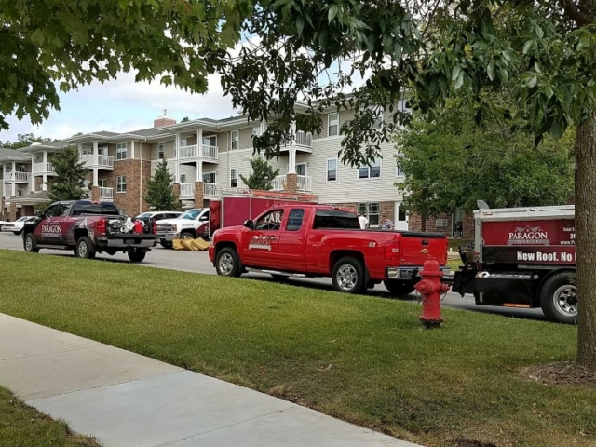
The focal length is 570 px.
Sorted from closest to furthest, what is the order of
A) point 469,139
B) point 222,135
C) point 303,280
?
1. point 303,280
2. point 469,139
3. point 222,135

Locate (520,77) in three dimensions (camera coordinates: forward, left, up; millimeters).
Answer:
(3961, -1535, 1007)

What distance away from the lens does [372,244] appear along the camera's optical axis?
37.4ft

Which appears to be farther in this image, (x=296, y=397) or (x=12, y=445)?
(x=296, y=397)

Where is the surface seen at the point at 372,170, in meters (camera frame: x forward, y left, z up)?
(34.38, -4.50, 3.16)

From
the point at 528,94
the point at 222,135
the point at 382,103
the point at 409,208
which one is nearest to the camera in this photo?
the point at 528,94

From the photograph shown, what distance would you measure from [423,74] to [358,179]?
103 feet

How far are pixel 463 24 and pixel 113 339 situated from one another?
545 centimetres

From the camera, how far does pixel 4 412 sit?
4617 millimetres

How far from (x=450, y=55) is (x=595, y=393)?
10.5 feet

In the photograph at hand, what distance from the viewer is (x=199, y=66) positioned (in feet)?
17.1

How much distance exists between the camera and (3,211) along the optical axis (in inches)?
2432

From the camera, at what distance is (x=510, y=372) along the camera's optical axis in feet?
18.4

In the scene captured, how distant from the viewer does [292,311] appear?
888 cm

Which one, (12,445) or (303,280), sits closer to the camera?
(12,445)

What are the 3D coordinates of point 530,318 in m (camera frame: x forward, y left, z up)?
(10.00, -4.05, -1.65)

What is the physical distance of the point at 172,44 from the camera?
5.02 m

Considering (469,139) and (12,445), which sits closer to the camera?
(12,445)

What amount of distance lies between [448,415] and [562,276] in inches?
220

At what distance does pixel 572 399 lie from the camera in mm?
4691

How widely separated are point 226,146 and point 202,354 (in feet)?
121

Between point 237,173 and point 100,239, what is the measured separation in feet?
79.7

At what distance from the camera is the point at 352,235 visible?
11719 millimetres
